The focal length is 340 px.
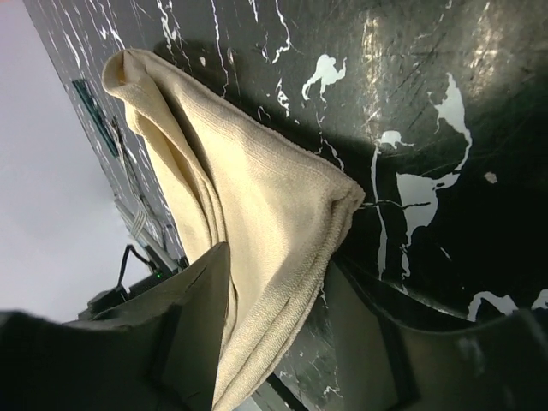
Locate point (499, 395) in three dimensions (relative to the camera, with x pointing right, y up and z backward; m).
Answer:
(0.024, -0.020, -0.036)

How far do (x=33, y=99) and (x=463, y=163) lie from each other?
737 millimetres

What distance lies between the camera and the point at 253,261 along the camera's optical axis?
0.196 meters

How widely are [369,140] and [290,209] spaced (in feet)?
0.158

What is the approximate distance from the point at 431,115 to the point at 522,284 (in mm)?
49

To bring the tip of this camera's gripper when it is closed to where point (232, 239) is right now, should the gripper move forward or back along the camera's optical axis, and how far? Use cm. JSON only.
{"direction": "forward", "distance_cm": 5.7}

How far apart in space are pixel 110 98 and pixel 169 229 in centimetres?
16.3

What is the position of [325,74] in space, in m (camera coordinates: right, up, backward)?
(0.015, 0.042, -0.106)

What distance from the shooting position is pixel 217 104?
0.154 metres

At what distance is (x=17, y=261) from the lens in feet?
2.290

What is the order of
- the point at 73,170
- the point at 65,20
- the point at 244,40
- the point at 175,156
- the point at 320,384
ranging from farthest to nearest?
the point at 73,170 → the point at 65,20 → the point at 320,384 → the point at 175,156 → the point at 244,40

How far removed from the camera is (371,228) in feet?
0.399

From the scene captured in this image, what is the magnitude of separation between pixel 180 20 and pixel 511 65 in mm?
149

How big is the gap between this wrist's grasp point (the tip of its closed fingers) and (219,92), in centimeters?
8.2

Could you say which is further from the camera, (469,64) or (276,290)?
(276,290)

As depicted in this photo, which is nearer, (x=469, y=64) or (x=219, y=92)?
(x=469, y=64)

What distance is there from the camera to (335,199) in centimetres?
11.7

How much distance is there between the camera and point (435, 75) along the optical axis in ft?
0.259

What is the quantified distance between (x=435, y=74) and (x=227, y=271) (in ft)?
0.335

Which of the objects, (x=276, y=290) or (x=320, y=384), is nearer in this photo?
(x=276, y=290)

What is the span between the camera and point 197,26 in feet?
0.499

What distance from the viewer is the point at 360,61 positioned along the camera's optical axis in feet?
0.307

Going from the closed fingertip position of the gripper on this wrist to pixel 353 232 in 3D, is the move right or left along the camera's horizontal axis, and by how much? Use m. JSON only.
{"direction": "right", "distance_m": 0.031}

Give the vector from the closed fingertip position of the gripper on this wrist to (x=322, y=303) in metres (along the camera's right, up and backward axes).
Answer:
(0.026, -0.032, -0.032)

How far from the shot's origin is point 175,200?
0.711 feet

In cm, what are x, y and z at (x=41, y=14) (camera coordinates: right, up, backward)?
(-31.9, 26.3, -44.8)

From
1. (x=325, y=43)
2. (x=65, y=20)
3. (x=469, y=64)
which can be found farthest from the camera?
(x=65, y=20)
